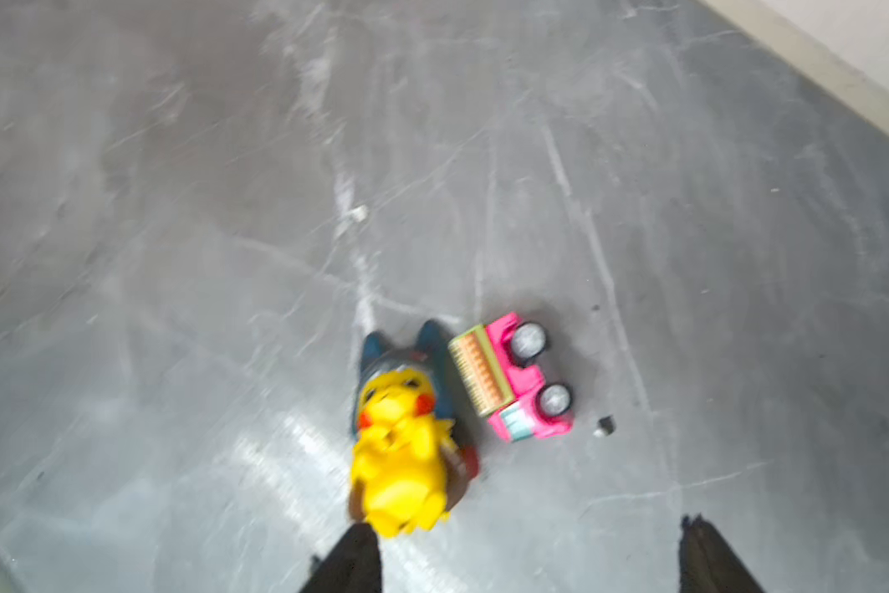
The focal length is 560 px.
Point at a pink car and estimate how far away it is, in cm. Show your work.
Location: (526, 406)
Edge pixels: (471, 400), (541, 371)
Size in pixels = √((541 − 471)² + (400 − 371)²) = 76 px
True size ≈ 2.8 cm
Distance from the camera = focal length × true size ÷ size in pixels = 560 × 2.8 ÷ 76 = 20.6 cm
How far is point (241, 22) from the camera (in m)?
0.28
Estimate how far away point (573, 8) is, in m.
0.27
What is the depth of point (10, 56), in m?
0.28
